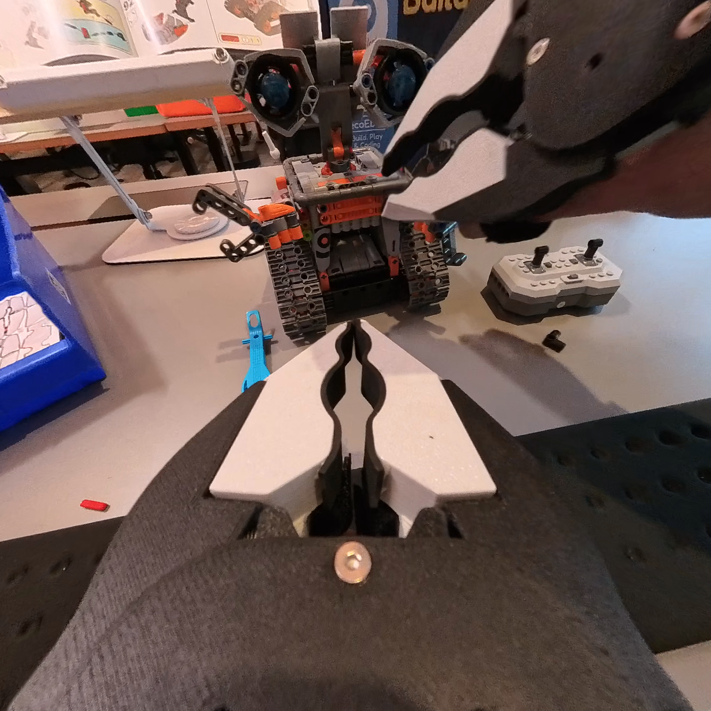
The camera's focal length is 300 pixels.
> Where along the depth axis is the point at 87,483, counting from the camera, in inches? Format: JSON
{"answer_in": 8.0}
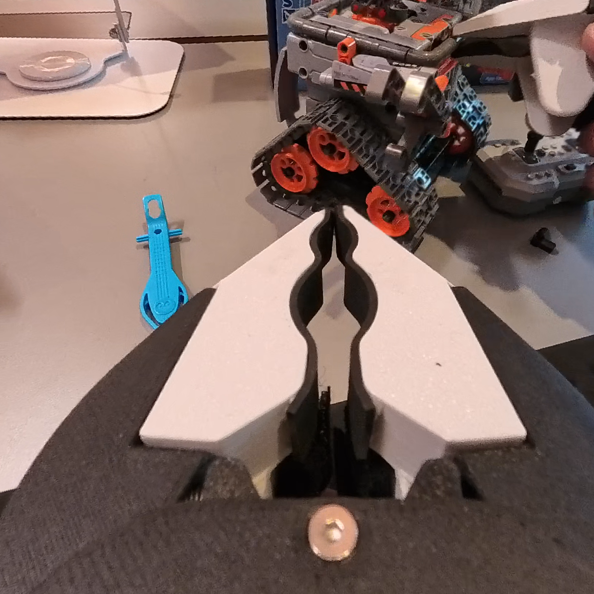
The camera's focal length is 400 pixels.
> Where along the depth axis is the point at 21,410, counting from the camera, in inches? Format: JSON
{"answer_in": 8.3}
